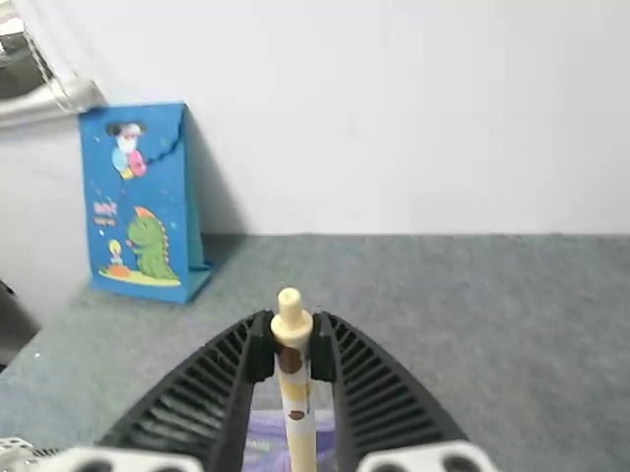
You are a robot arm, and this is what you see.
(1) Can you see a dinosaur-print bag?
Solution: Yes
(2) Which would the camera see as farther away: the spot at pixel column 222, row 23 or the pen? If something is missing from the image, reply 'NOT_FOUND'.
Solution: The spot at pixel column 222, row 23 is more distant.
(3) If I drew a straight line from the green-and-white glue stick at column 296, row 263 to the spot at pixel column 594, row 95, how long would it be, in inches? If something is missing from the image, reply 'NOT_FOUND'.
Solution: NOT_FOUND
